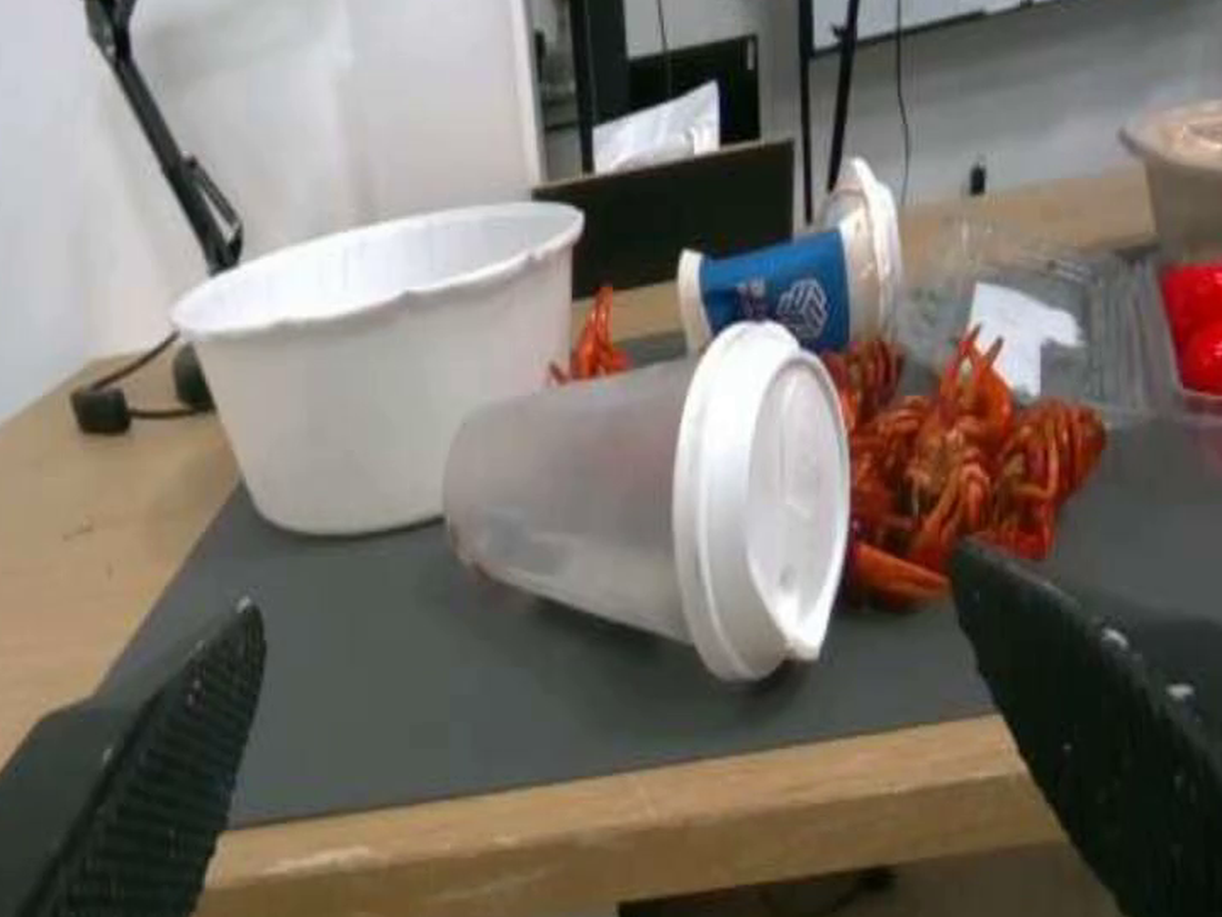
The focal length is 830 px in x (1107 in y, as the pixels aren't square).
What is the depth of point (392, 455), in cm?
39.8
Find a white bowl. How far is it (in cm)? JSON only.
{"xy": [353, 345], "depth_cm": 37.1}
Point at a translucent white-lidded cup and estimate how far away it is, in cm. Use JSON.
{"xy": [664, 498], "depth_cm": 25.0}
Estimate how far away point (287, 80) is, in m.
0.774
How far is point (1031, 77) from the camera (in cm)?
256.8
